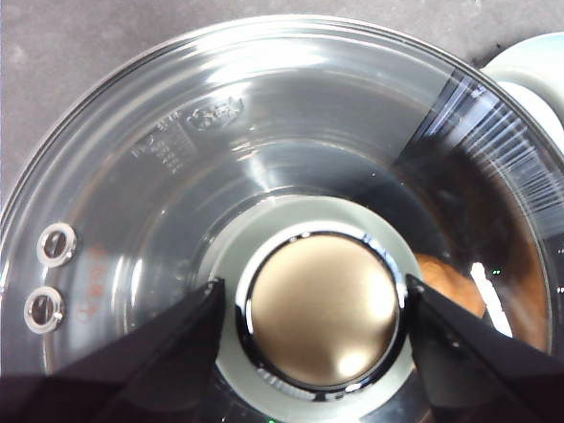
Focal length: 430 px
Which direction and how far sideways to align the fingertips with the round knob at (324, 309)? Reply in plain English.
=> Seen from the wrist camera, the round knob at (324, 309) is offset from the fingertips by 0.1 in right.
